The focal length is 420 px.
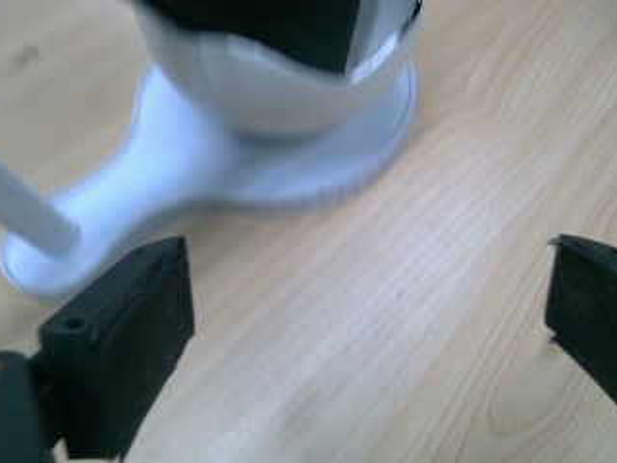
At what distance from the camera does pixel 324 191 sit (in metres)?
0.217

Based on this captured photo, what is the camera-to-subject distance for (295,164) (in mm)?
224

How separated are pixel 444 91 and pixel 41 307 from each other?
25.5cm

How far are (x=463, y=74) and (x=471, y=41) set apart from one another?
0.034 metres

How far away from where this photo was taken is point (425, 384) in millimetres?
178

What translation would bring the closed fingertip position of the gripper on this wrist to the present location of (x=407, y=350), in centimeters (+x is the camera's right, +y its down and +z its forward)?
(3.1, 4.6, 7.2)

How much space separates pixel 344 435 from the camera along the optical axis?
171mm

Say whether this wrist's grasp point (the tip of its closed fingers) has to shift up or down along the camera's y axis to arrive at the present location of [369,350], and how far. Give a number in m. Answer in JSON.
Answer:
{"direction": "down", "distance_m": 0.046}

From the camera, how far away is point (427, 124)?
0.248m

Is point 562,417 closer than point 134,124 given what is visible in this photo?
Yes

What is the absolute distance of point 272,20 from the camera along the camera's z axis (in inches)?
5.87

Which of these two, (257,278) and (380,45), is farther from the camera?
(257,278)

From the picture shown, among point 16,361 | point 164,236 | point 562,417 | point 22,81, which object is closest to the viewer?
point 16,361

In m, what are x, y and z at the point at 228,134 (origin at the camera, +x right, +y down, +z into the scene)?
(-0.045, -0.055, 0.237)

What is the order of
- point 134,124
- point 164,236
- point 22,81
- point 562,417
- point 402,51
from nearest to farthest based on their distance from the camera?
point 562,417
point 402,51
point 164,236
point 134,124
point 22,81

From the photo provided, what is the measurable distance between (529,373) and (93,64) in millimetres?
325

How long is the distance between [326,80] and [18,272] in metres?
0.172

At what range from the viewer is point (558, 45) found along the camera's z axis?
0.272m

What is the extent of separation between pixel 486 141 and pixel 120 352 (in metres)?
0.227

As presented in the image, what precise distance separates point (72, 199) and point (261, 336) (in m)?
0.125

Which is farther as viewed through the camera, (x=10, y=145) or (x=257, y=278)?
(x=10, y=145)

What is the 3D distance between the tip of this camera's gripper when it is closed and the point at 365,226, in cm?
10.6

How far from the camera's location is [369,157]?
22.2 cm

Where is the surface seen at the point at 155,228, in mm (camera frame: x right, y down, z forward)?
(-80, -2, 222)

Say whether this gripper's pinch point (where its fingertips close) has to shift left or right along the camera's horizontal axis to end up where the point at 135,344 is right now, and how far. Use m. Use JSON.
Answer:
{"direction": "left", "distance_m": 0.044}

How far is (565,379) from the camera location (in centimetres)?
17.4

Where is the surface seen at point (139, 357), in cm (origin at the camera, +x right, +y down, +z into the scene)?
(-3.0, 2.2, 7.5)
